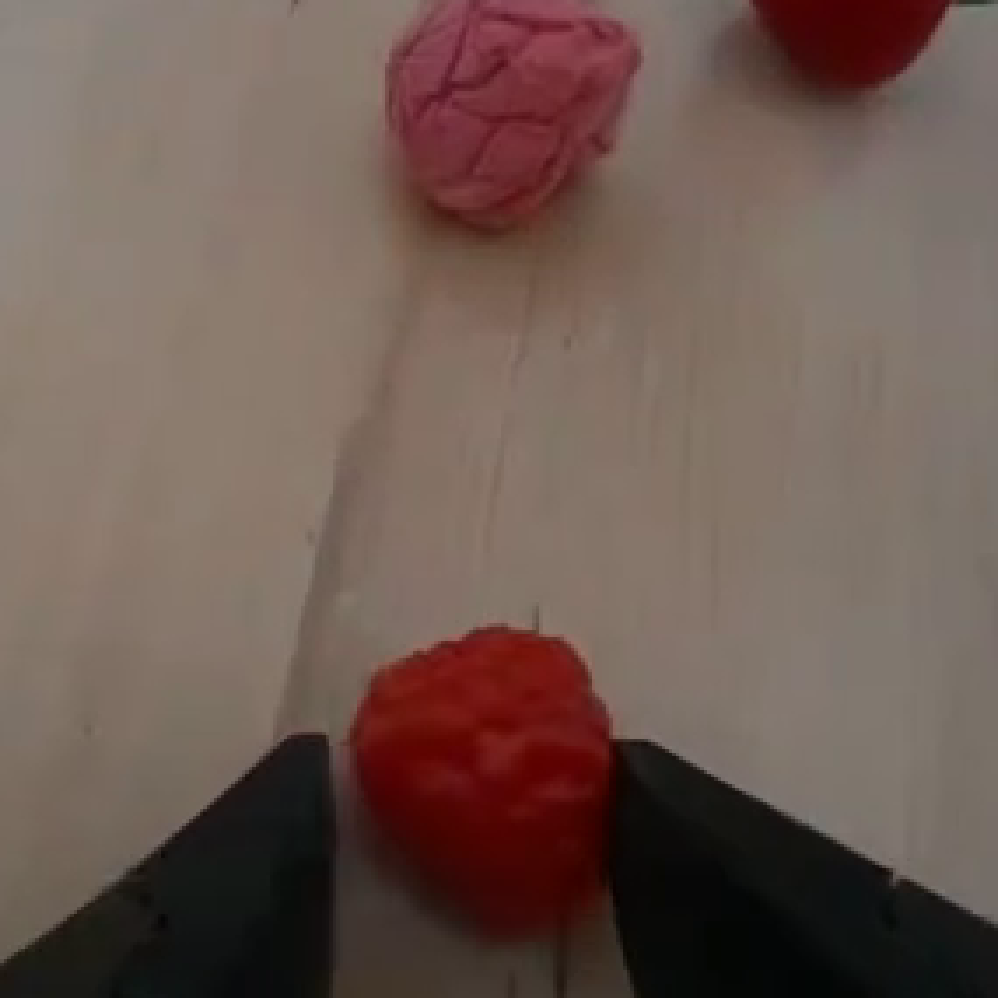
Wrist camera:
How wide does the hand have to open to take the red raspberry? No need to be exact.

Around 2 cm across.

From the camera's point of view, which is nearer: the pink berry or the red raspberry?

the red raspberry

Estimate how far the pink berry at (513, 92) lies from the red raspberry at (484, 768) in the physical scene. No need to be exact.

approx 7 cm

